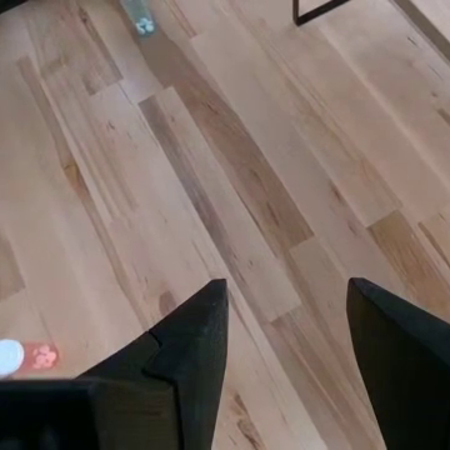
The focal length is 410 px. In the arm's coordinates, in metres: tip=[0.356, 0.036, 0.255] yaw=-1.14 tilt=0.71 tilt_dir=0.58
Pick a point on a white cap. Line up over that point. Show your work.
White cap: pixel (6, 351)
Where the gripper would land: (303, 345)
Error right in the image ≈ -0.230 m
Error up in the image ≈ -0.010 m
Image right, in the arm's axes = (cos(yaw), sin(yaw)) = (cos(-1.14), sin(-1.14)) = (0.418, -0.909)
Image up, in the arm's axes = (-sin(yaw), cos(yaw)) = (0.909, 0.418)
Move = error right × image right + error up × image up = -0.230 × (0.418, -0.909) + (-0.010) × (0.909, 0.418) = (-0.105, 0.205) m
New position = tip + move = (0.356, 0.036) + (-0.105, 0.205) = (0.251, 0.241) m
Distance to move = √((-0.105)² + 0.205²) = 0.230 m
Lined up before moving (within 0.02 m)? 0.230 ≥ 0.02, so no
